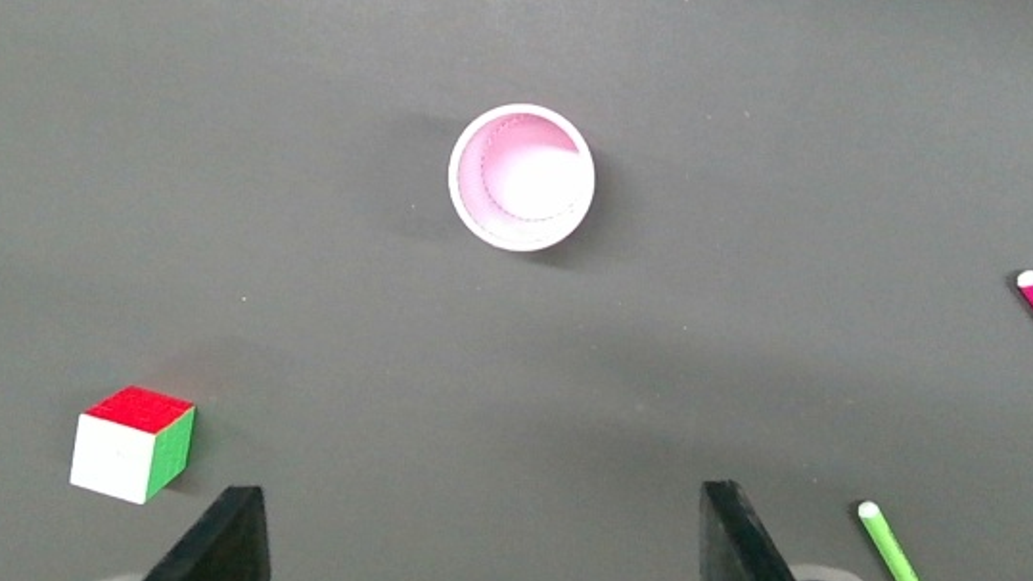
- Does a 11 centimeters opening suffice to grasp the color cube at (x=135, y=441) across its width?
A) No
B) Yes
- B) Yes
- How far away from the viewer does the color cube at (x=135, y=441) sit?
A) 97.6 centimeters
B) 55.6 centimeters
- B) 55.6 centimeters
